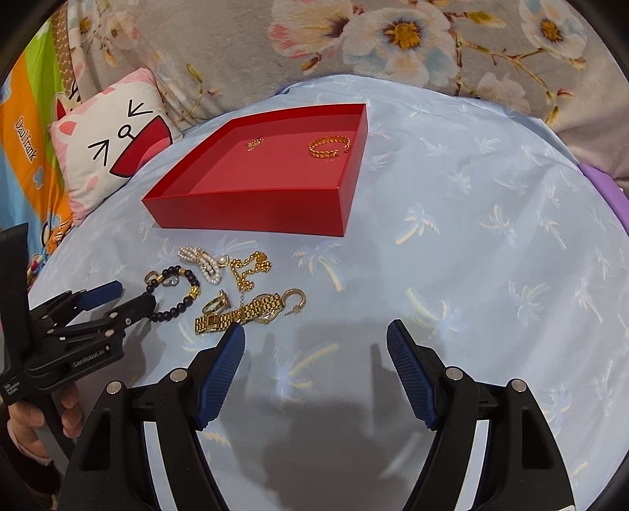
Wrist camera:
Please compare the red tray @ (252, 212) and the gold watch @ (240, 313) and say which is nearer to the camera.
the gold watch
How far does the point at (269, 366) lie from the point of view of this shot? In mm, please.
143 millimetres
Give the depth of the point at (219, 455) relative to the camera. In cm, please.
10.6 centimetres
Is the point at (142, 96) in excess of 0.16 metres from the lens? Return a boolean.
true
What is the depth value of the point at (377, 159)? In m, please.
0.276 metres
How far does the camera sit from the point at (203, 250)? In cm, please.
22.4 centimetres
